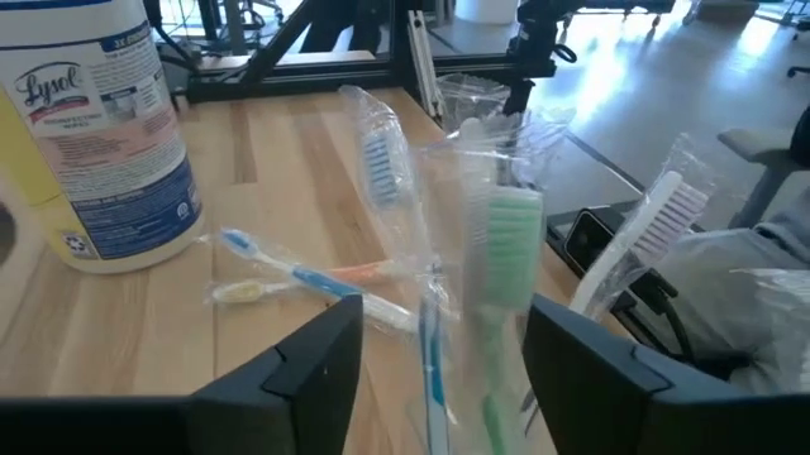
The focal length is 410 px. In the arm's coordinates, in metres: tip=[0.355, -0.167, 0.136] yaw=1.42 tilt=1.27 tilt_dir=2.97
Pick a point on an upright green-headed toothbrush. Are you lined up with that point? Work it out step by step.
Upright green-headed toothbrush: at (508, 253)
Where the gripper would land, going straight down: below the image
Gap right in the image ≈ 0.016 m
Gap up in the image ≈ 0.009 m
Image right, in the arm's axes = (cos(yaw), sin(yaw)) = (cos(1.42), sin(1.42)) = (0.150, 0.989)
Image up, in the arm's axes = (-sin(yaw), cos(yaw)) = (-0.989, 0.150)
Move = gap right · image right + gap up · image up = 0.016 · (0.150, 0.989) + 0.009 · (-0.989, 0.150) = (-0.007, 0.017) m
Target = tip + move = (0.355, -0.167) + (-0.007, 0.017) = (0.348, -0.150) m
Distance to move = √((-0.007)² + 0.017²) = 0.018 m
Lined up (within 0.02 m)? 0.018 < 0.02, so yes
